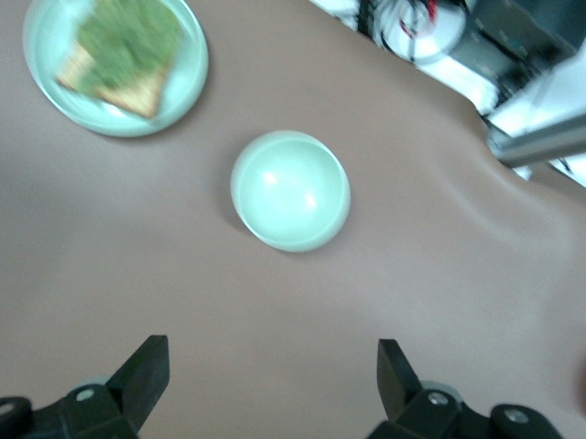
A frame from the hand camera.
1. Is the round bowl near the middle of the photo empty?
Yes, the bowl is empty.
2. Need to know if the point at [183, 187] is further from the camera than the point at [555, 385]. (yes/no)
no
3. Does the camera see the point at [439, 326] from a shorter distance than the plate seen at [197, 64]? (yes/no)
no
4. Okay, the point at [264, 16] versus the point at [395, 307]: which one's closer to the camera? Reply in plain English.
The point at [264, 16] is nearer.
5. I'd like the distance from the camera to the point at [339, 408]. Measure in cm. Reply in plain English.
It's about 44.3cm away.
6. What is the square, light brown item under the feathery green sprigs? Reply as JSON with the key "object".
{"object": "slice of bread"}
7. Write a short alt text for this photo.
Two black gripper fingers reach over a beige surface set with pale green dishes, one of which holds bread with feathery greens.
